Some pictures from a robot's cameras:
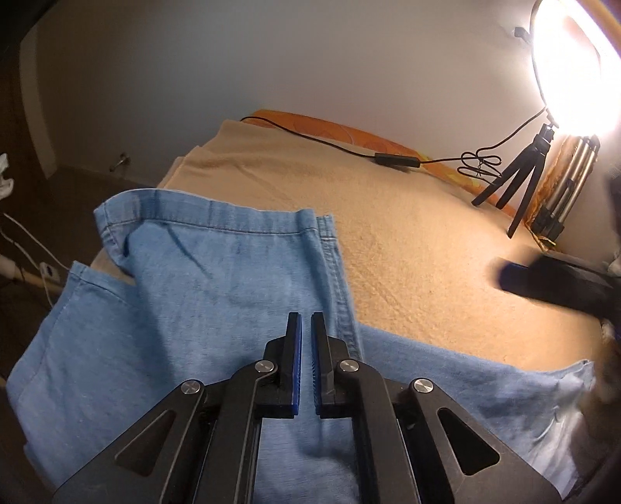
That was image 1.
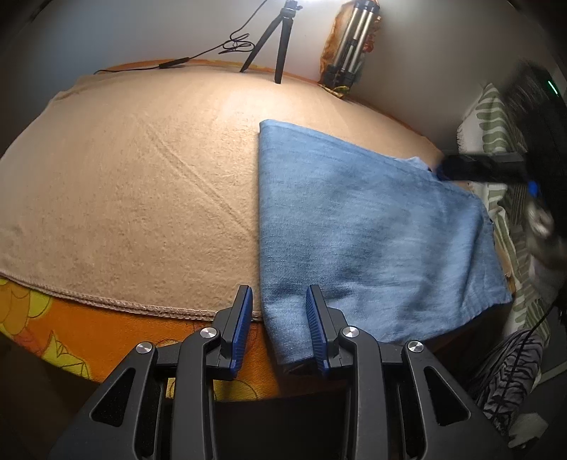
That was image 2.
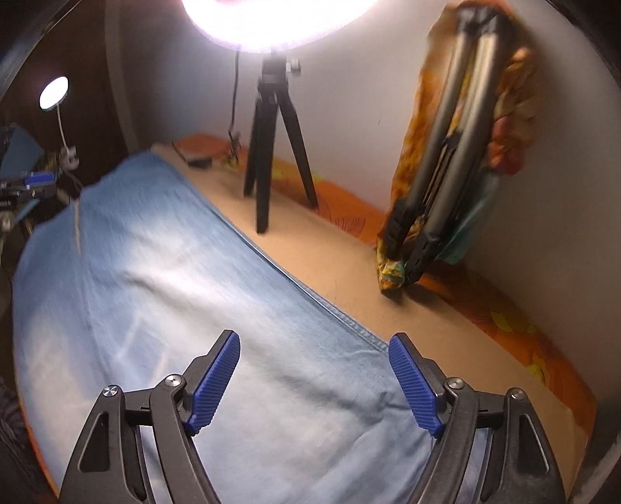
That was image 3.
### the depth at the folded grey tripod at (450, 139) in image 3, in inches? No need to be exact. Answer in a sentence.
Along the camera's viewing axis, the folded grey tripod at (450, 139) in image 3 is 7 inches out.

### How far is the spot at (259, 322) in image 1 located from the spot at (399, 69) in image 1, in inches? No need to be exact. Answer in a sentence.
The actual distance between the spot at (259, 322) in image 1 and the spot at (399, 69) in image 1 is close to 17 inches.

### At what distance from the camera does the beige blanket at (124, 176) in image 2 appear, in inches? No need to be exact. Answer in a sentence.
Along the camera's viewing axis, the beige blanket at (124, 176) in image 2 is 6 inches out.

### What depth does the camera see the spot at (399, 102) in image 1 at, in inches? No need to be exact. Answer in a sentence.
The spot at (399, 102) in image 1 sits 13 inches from the camera.

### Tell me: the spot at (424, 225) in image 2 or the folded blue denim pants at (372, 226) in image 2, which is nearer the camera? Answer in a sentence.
In the depth comparison of the spot at (424, 225) in image 2 and the folded blue denim pants at (372, 226) in image 2, the closer one is the folded blue denim pants at (372, 226) in image 2.

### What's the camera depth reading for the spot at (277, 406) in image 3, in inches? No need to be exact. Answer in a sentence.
The spot at (277, 406) in image 3 has a depth from the camera of 6 inches.

